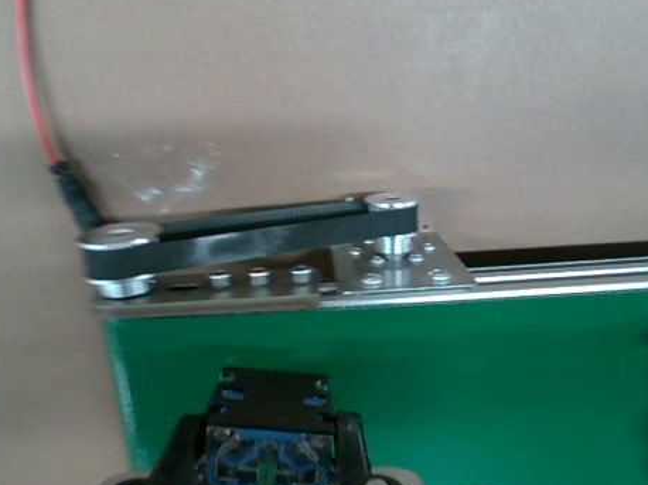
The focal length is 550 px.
Query: Where along the depth axis is the surface at <556, 236>, counting from the camera, in cm?
Result: Close to 26.2 cm.
Query: Tell me the depth offset from the yellow-capped button near <269, 436> to the surface at <236, 136>. Use cm.
Result: Roughly 9.9 cm.
Query: Report the depth value at the surface at <527, 276>. Use cm.
Result: Roughly 20.7 cm from the viewpoint.
